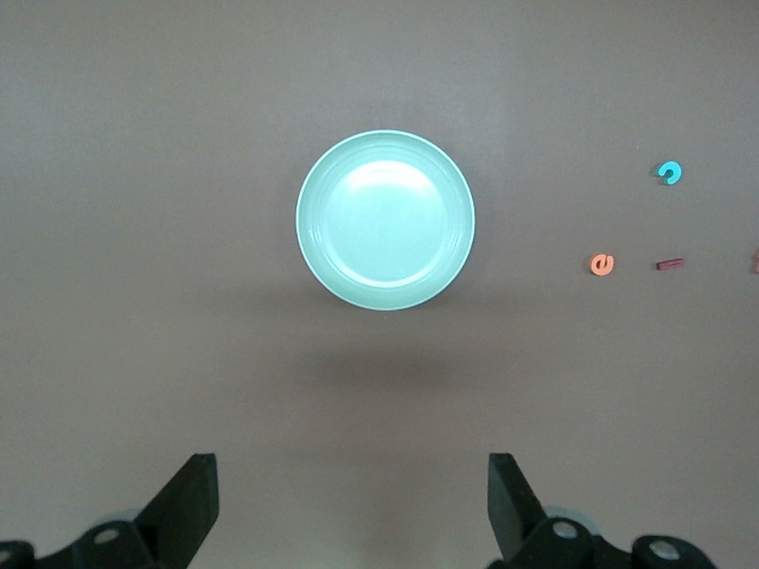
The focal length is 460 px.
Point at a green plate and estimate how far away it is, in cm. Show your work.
Position in the image: (386, 208)
Endpoints: (385, 130), (385, 309)
Size in pixels = 309 − 130 = 179 px
Actual size ≈ 19.7 cm
Depth = focal length × actual size / size in pixels = 460 × 19.7 / 179 = 50.6 cm
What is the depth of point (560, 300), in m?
0.544
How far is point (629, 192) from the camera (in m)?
0.517
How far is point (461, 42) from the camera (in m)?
0.491
